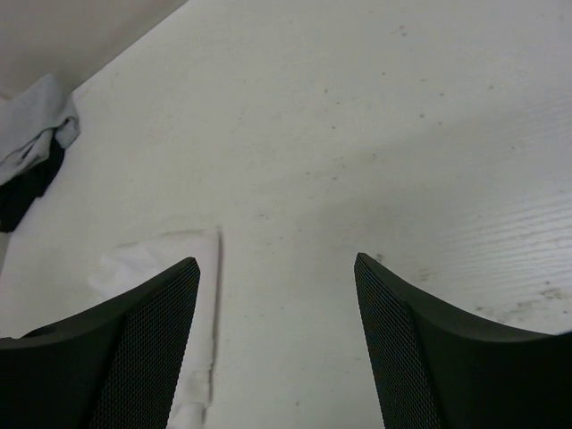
How much more distant than the spot at pixel (403,186) is the spot at pixel (165,218) (cm)? No need to be exact. Tell me briefly.

The spot at pixel (165,218) sits 15cm further back.

Of the spot at pixel (314,91) and the spot at pixel (549,79), which lies nearer to the camera? Tell me briefly.

Pretty sure it's the spot at pixel (549,79).

Distance between the spot at pixel (549,79) and the spot at pixel (283,271) please
I need it in cm. No need to be exact. Tell me briefly.

My estimate is 22cm.

Do you think the spot at pixel (283,271) or the spot at pixel (470,98) is closer to the camera? Tell me briefly.

That's the spot at pixel (470,98).

So how far is the spot at pixel (165,218) from the spot at pixel (314,91) (cm)? No need to be exact. Tell me briefly.

Straight line: 21cm.

What distance separates the spot at pixel (466,54) from the camera (cm)? No need to be exact. Tell me briefly.

Roughly 25cm from the viewpoint.

From the spot at pixel (466,54), how far is the spot at pixel (470,98) (cm)? No need to be exact. Tell me briefly.

About 4cm.

